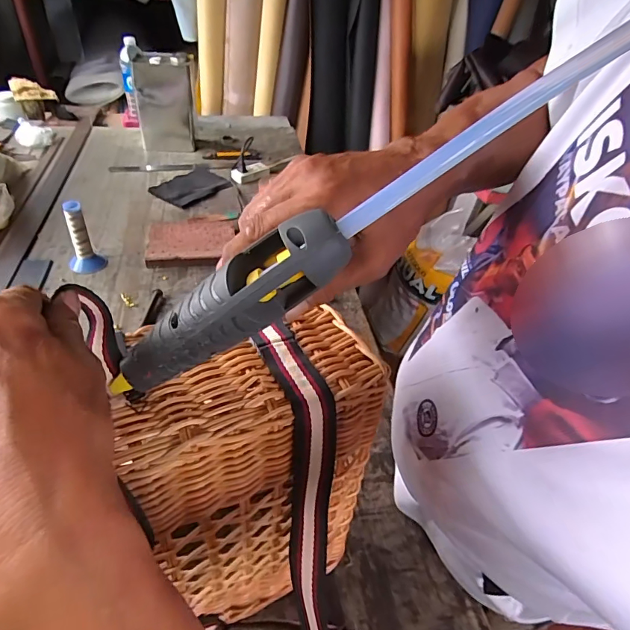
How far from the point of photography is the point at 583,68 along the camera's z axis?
0.185 m

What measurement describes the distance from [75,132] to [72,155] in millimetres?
139

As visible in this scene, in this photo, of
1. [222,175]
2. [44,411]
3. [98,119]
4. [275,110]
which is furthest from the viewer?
[275,110]

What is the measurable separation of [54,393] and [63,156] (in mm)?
1373

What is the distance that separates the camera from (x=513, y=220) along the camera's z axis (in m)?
0.334

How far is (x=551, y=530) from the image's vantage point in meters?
0.236

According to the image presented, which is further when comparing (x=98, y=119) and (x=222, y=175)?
(x=98, y=119)

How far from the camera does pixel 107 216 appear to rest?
1.011 m

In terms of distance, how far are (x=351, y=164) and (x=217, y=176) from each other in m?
1.053

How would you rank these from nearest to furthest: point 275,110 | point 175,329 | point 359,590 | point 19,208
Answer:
point 175,329, point 359,590, point 19,208, point 275,110

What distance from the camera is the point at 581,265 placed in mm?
245

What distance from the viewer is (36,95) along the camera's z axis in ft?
4.542

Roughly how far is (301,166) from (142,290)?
0.650 metres

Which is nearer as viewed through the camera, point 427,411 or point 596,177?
point 596,177

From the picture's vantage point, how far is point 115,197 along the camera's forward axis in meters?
1.077

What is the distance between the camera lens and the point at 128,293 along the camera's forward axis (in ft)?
2.603

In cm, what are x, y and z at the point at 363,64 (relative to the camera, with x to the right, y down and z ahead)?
(21.8, -121.5, 215.5)

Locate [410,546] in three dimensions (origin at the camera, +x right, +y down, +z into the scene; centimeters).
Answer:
(10.6, 26.6, 50.8)

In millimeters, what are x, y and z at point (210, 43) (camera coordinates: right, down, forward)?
(-561, -1424, 2261)

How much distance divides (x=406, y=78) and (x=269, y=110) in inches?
30.98

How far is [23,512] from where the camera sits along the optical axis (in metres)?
0.127

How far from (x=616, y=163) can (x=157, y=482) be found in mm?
303

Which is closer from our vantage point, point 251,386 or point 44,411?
point 44,411
